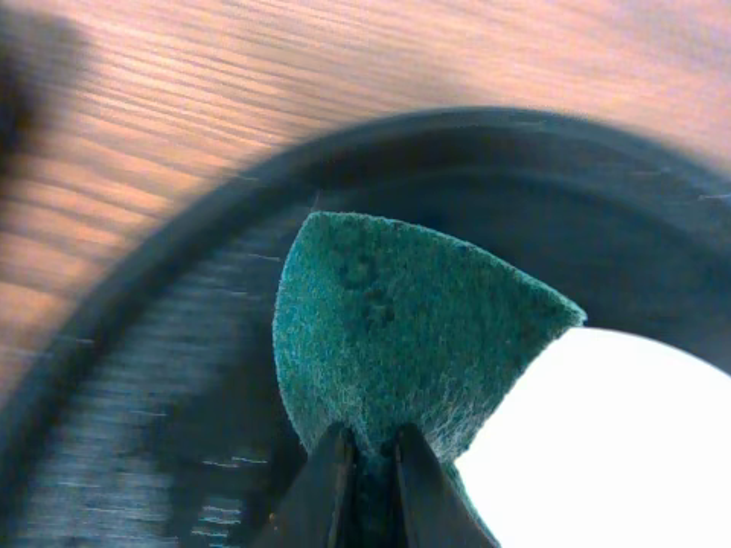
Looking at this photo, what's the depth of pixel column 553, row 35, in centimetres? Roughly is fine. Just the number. 24
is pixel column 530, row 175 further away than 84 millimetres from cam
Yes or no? yes
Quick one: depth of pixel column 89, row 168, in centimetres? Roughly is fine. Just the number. 18
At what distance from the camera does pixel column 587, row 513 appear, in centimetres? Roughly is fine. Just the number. 16
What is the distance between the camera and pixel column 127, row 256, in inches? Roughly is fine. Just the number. 7
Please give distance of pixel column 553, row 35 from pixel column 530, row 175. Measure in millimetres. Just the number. 91
